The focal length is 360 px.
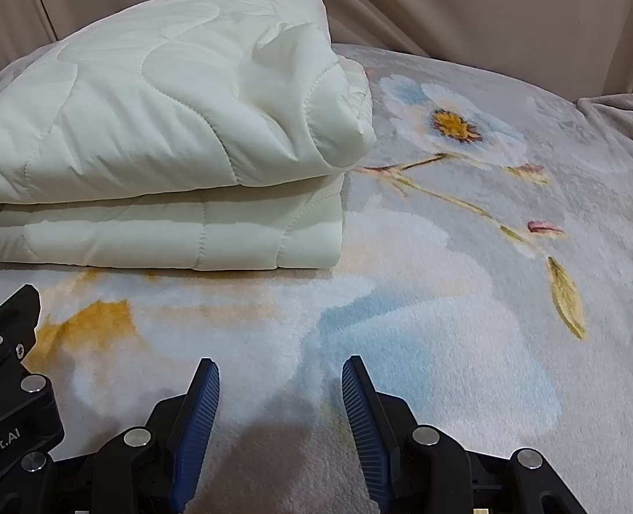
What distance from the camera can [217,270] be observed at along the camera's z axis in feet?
0.61

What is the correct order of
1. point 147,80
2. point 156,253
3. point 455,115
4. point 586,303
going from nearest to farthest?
point 147,80
point 156,253
point 586,303
point 455,115

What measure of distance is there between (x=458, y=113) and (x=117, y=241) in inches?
14.83

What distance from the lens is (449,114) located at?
0.36 metres

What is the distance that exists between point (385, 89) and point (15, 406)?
416 mm

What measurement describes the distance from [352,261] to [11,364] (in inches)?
6.55

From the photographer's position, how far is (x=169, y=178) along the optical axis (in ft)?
0.45

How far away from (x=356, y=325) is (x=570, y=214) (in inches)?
10.85

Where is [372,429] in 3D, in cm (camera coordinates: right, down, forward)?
(1.5, 4.4, 8.4)

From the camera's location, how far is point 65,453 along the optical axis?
10.0cm

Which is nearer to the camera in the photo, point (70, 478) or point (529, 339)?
point (70, 478)

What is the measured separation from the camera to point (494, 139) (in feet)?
1.17

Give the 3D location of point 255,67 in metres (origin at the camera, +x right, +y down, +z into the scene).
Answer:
(-0.026, -0.088, 0.146)

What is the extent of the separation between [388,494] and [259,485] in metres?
0.06

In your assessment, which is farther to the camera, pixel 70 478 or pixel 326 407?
pixel 326 407

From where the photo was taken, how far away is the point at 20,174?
12.1cm

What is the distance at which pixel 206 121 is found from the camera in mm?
127

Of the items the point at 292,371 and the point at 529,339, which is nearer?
the point at 292,371

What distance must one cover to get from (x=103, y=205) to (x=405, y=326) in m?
0.16

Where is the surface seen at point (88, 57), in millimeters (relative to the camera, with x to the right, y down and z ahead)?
(-119, -112, 143)

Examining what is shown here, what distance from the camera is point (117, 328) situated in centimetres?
14.9

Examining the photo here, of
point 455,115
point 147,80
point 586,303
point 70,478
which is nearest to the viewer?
point 70,478

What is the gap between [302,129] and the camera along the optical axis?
12.8cm
